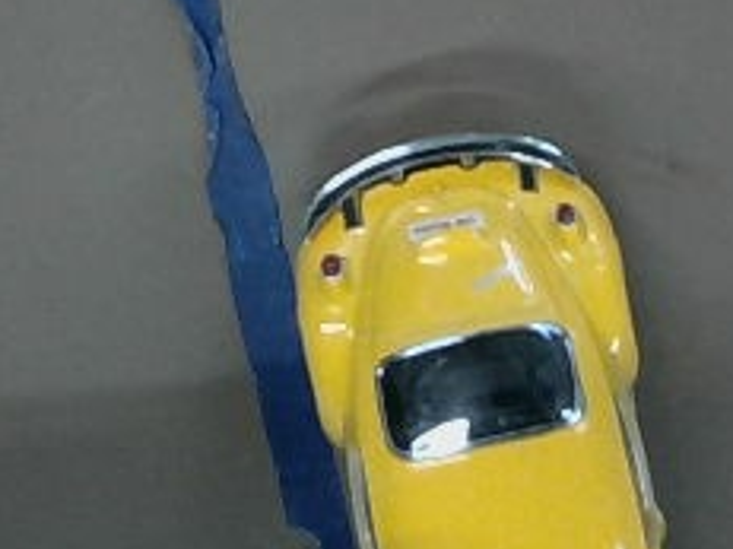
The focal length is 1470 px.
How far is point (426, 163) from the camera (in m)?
0.214
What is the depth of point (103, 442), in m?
0.235
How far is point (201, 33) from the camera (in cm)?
21.6
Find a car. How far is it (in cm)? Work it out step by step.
Pixel: (461, 277)
Edges: (351, 519), (645, 467)
Size in the image = √((645 − 351)² + (519 − 467)²) = 299 px
True size ≈ 4.2 cm
Depth = focal length × true size / size in the image = 1470 × 4.2 / 299 = 20.6 cm
